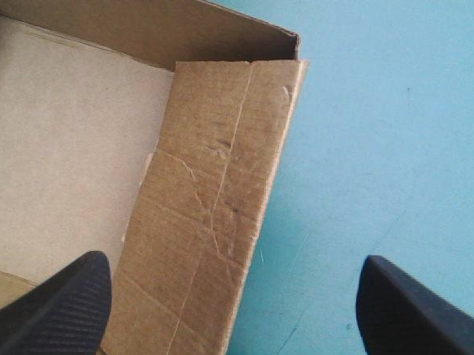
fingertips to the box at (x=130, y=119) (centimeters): 19.6
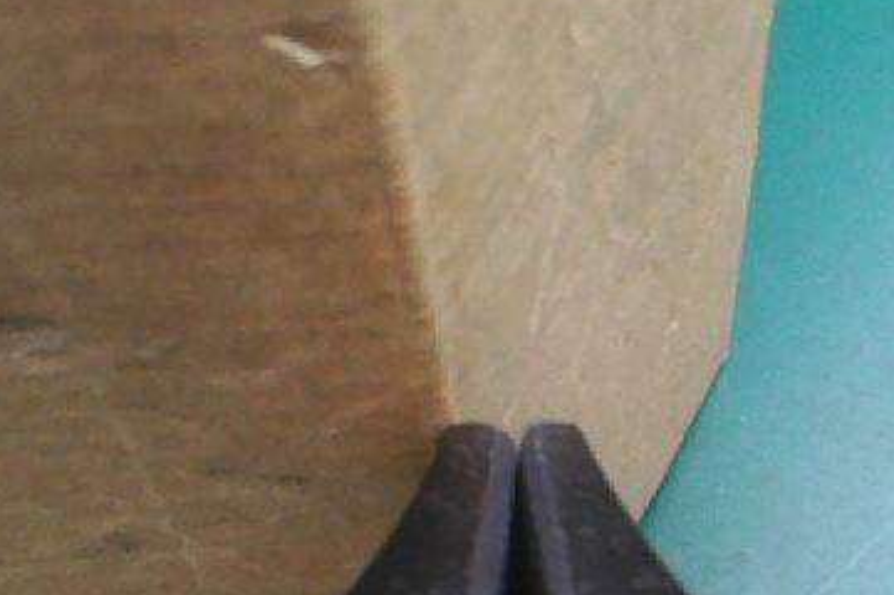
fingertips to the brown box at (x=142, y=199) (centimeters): 5.1
